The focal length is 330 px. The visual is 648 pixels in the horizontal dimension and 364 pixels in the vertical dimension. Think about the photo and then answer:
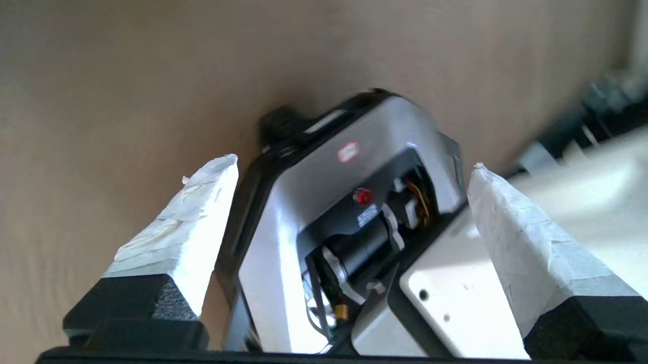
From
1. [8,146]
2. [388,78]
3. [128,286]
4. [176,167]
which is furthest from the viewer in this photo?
[388,78]

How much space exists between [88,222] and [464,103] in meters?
1.07

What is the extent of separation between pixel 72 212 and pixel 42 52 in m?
0.23

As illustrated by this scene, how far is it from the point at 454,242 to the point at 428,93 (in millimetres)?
721

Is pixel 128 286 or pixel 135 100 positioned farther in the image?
pixel 135 100

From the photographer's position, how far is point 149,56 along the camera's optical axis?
51.4 centimetres

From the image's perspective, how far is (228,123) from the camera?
61.9 cm

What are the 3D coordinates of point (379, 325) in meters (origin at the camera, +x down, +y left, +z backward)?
(0.143, -0.054, -0.334)

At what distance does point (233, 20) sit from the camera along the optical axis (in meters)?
0.58

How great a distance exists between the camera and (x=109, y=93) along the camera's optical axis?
492mm

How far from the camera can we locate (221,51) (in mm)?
581

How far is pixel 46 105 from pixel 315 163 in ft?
1.25

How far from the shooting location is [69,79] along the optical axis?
0.46 metres

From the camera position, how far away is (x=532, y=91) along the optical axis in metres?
1.39

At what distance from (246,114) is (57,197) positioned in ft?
1.08

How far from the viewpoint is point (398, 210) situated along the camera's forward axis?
2.041 feet

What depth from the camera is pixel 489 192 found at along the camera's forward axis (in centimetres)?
11.7

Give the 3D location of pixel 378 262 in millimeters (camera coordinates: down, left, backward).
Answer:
(148, -101, -634)

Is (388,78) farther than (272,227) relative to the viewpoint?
Yes

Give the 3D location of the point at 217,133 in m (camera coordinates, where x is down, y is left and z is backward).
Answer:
(-0.099, 0.202, -0.611)

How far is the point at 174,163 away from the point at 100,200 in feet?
0.41

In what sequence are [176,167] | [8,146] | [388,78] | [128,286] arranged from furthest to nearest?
1. [388,78]
2. [176,167]
3. [8,146]
4. [128,286]

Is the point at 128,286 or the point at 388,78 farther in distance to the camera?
the point at 388,78
